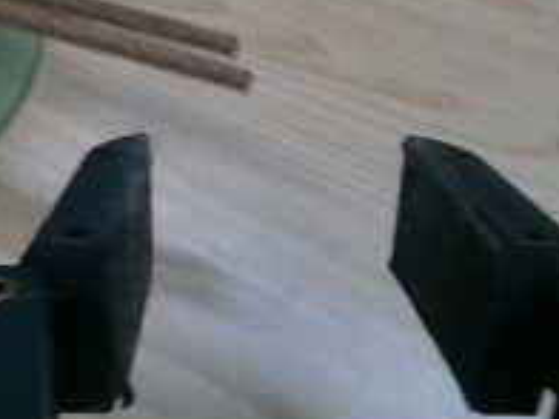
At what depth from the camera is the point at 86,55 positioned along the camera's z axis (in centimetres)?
19.1

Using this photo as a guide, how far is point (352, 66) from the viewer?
20.0 centimetres

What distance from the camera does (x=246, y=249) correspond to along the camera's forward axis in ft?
0.53

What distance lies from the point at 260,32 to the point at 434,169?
0.410ft

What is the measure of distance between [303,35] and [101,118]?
73 millimetres

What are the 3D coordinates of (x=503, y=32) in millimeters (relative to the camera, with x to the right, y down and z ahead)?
(76, -61, 215)

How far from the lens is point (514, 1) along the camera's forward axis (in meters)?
0.22

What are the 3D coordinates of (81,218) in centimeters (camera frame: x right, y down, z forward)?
(-2.5, 0.1, 7.6)

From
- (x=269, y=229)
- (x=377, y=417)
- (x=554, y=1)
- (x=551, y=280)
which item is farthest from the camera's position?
(x=554, y=1)

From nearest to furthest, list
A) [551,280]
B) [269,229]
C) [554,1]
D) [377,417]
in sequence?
[551,280], [377,417], [269,229], [554,1]

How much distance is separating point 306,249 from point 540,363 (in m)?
0.09

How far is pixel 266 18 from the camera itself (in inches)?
8.17

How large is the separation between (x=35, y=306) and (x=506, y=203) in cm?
6.0

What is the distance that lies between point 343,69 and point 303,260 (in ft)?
0.23

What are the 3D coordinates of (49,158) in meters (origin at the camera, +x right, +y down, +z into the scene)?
(-0.065, -0.015, 0.170)

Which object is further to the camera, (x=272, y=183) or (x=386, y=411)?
(x=272, y=183)

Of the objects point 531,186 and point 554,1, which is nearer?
point 531,186

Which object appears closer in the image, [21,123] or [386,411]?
[386,411]

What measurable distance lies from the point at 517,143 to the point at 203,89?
95 mm

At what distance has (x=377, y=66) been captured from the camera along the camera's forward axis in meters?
0.20

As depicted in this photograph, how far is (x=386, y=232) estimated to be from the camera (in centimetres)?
17.0

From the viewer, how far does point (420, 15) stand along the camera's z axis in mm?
215

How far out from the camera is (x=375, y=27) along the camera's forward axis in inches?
8.27
